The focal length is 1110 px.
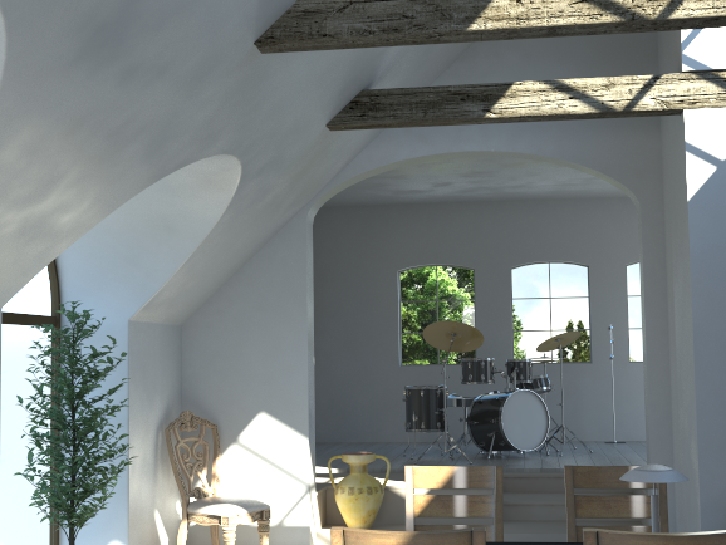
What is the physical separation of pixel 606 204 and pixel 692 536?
1068 centimetres

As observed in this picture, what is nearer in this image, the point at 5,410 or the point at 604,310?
the point at 5,410

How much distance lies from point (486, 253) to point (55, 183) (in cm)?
903

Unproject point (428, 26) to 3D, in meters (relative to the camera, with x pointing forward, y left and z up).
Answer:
(5.45, -0.32, 1.20)

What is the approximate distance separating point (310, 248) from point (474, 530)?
5.78m

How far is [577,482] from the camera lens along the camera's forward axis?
5.16 metres

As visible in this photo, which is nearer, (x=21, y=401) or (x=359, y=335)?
(x=21, y=401)

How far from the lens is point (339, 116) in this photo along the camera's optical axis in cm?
751

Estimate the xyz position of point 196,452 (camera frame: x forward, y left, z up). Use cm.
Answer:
(877, 131, -142)

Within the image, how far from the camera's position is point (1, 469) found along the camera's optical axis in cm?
693

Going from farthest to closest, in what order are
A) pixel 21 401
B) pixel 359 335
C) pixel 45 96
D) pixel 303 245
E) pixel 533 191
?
pixel 359 335, pixel 533 191, pixel 303 245, pixel 21 401, pixel 45 96

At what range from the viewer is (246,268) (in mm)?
8827

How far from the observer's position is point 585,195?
13336 mm

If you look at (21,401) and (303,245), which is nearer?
(21,401)

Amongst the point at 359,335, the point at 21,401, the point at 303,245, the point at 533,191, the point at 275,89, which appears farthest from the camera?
the point at 359,335

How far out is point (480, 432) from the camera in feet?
37.3

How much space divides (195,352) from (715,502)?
13.4 feet

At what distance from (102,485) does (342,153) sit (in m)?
3.04

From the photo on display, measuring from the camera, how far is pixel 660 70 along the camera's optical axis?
8363mm

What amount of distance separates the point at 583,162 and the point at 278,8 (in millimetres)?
3712

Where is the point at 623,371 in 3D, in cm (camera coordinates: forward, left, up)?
(1335, -313, -118)

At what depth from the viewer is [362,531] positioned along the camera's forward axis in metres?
3.31

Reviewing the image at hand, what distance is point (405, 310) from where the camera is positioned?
13.9 metres
